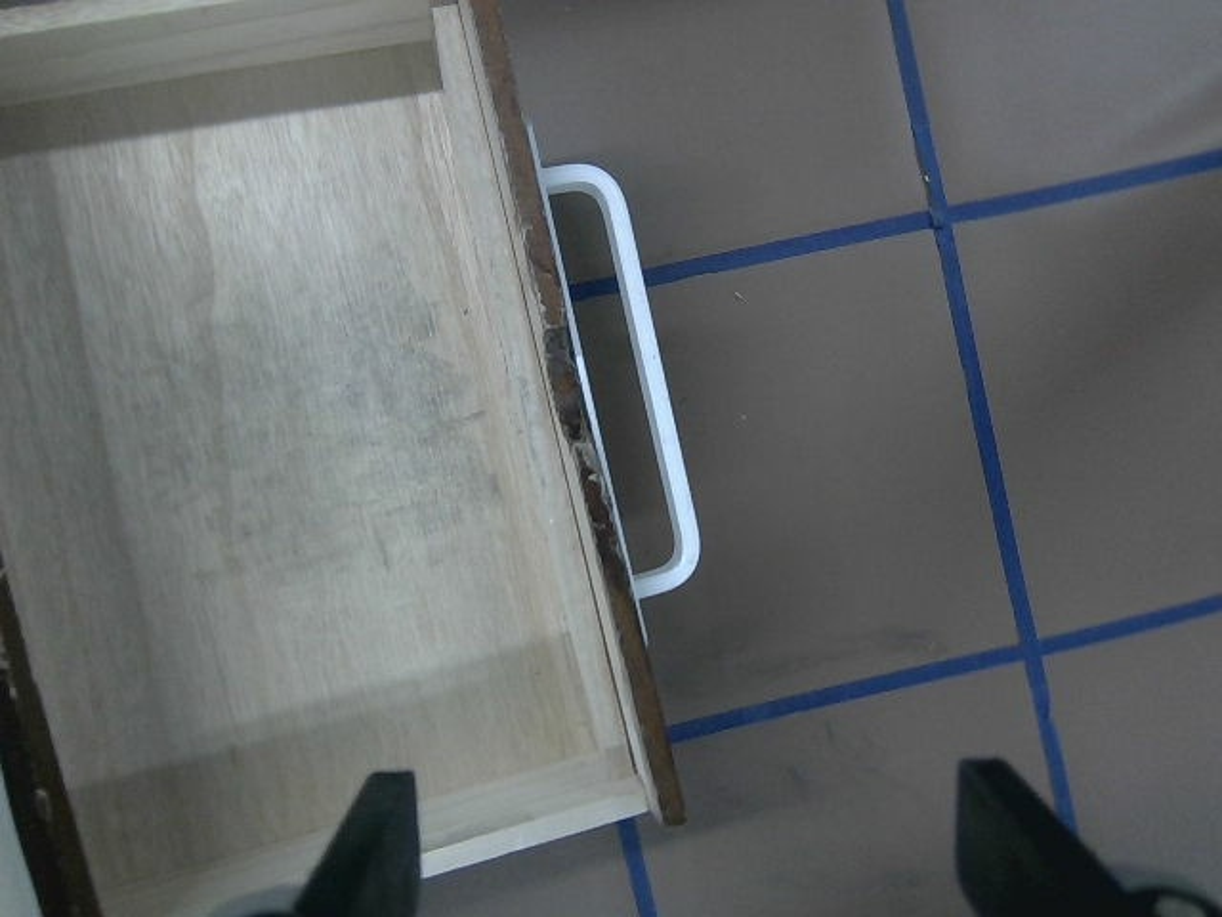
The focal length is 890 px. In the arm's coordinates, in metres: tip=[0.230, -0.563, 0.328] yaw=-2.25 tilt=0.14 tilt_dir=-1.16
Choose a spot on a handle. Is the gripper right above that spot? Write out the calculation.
Handle: pixel (562, 180)
Spot straight below the gripper: (627, 635)
Error right in the picture ≈ -0.019 m
Error up in the picture ≈ 0.167 m
Picture right, in the arm's axes = (cos(yaw), sin(yaw)) = (cos(-2.25), sin(-2.25)) = (-0.628, -0.778)
Picture up, in the arm's axes = (-sin(yaw), cos(yaw)) = (0.778, -0.628)
Move = error right × picture right + error up × picture up = -0.019 × (-0.628, -0.778) + 0.167 × (0.778, -0.628) = (0.142, -0.090) m
Goal = tip + move = (0.230, -0.563) + (0.142, -0.090) = (0.372, -0.653) m
Length of the move = √(0.142² + (-0.090)²) = 0.168 m
Lined up (within 0.02 m)? 0.168 ≥ 0.02, so no
